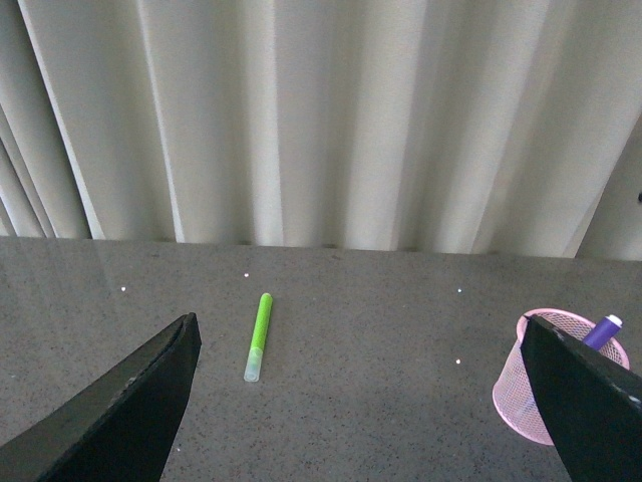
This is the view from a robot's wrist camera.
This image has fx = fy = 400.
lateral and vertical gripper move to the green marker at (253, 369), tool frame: Left by 3.2 in; down by 10.3 in.
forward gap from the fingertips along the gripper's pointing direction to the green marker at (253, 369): 9.2 in.
